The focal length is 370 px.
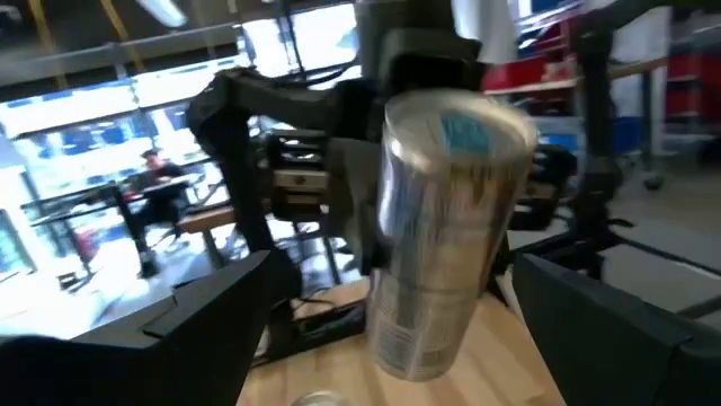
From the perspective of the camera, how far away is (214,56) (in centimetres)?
366.2

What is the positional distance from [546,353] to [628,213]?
3116 millimetres

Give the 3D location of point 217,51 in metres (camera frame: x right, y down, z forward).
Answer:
(-1.470, -1.562, 3.650)

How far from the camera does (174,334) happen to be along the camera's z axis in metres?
0.060

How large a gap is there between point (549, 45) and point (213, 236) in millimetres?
3141

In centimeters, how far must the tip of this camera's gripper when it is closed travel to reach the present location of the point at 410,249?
3.4

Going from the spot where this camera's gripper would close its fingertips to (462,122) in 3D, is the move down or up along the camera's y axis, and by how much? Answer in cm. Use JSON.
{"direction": "up", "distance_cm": 4.9}

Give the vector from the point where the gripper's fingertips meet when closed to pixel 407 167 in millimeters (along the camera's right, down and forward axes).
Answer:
(5, -32, 15)

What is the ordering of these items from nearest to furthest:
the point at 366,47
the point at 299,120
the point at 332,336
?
the point at 366,47 < the point at 299,120 < the point at 332,336

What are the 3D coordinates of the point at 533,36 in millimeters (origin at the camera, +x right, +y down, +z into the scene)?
(1510, -1513, 3224)

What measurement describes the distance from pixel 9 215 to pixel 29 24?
71.44 inches

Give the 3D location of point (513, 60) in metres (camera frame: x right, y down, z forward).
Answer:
(1.345, -1.318, 3.270)

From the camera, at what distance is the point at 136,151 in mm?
3663

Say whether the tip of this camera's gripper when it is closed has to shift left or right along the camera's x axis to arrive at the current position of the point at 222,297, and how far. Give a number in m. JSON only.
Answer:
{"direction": "left", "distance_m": 0.039}

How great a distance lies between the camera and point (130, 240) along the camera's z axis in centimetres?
352.0

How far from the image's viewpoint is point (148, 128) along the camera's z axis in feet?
11.966

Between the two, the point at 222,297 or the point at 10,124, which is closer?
the point at 222,297

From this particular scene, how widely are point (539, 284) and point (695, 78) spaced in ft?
13.813

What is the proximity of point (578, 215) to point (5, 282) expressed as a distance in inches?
200.42

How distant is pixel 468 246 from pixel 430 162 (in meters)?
0.038

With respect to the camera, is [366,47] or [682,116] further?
[682,116]

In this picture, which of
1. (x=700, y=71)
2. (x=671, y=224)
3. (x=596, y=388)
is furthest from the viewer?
(x=700, y=71)

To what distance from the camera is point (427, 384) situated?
47.9 cm

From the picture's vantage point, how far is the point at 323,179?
232mm

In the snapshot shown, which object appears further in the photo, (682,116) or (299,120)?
(682,116)

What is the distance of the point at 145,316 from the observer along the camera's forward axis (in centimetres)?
6.6

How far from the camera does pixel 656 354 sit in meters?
0.061
